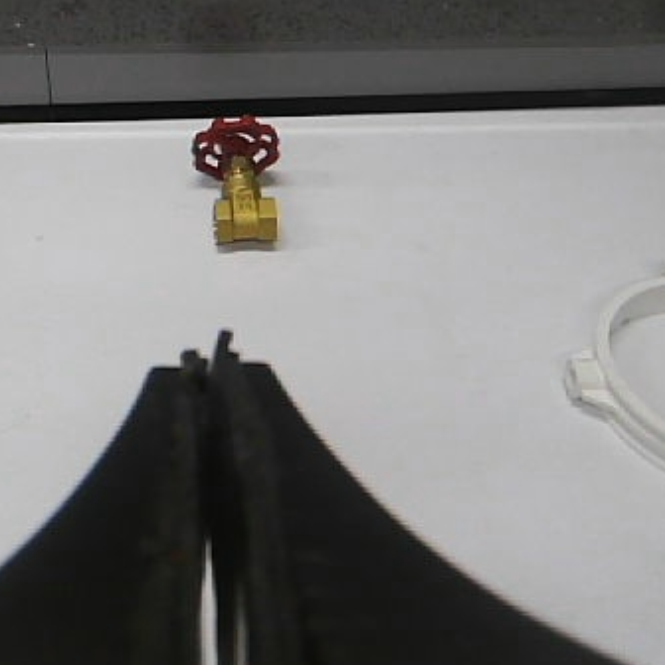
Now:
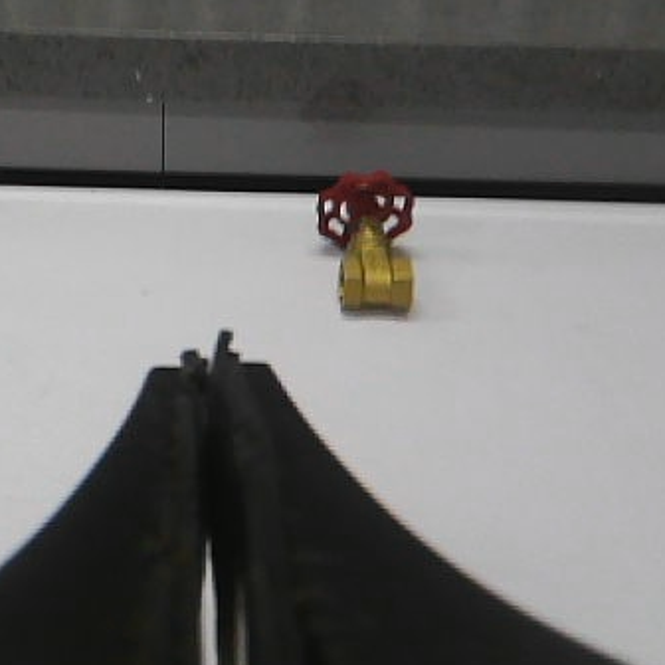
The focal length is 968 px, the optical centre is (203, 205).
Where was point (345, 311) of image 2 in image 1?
[219, 246]
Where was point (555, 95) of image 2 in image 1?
[406, 25]
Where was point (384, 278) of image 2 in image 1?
[252, 216]
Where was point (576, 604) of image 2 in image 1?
[394, 508]
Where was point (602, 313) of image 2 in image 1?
[440, 232]
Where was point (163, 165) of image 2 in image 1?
[51, 98]
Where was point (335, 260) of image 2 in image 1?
[209, 194]
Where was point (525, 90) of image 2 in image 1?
[379, 21]
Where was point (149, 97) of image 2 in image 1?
[31, 43]
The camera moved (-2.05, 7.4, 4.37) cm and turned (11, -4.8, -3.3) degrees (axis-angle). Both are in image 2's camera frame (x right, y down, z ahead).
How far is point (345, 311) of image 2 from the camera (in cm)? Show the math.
In image 1: (219, 246)
Lens distortion: small
Without the rotation = (219, 246) rotated by (-11, 4.8, 3.3) degrees = (294, 440)
Parallax in y = 440 - 311 = 129 px
Pixels from centre = 440 - 205 = 235 px
Depth = (focal length * move down - pixels from centre * move ahead) / parallax = (968 * 7.4 - 235 * 4.37) / 129 = (7163.2 - 1026.95) / 129 = 6136.25 / 129 = 47.6 cm
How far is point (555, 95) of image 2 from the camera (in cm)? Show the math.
In image 1: (406, 25)
Lens distortion: small
Without the rotation = (406, 25) rotated by (-11, 4.8, 3.3) degrees = (493, 225)
Parallax in y = 225 - 95 = 130 px
Pixels from centre = 225 - 205 = 20 px
Depth = (focal length * move down - pixels from centre * move ahead) / parallax = (968 * 7.4 - 20 * 4.37) / 130 = (7163.2 - 87.4) / 130 = 7075.8 / 130 = 54.4 cm
